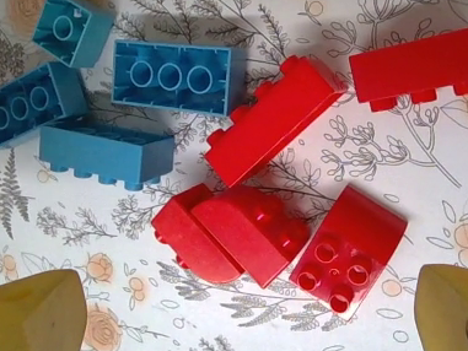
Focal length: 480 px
Query: Horizontal and vertical move so the jaws point at the red lego located at (414,69) in millimetres? A rough figure will do. Count right and down as positive.
Result: +63, -9
Query: Lateral offset, tool tip to the blue brick located at (198,79) in millimetres? A rough figure will do. Use signs: + is right.
Result: -22
Query: The red lego located at (414,69) is how far from the camera in millimetres? A rough figure will do.
Result: 179
Query: Please report the distance between the lens and the blue brick located at (198,79). [millimetres] A rough figure will do.
Result: 228
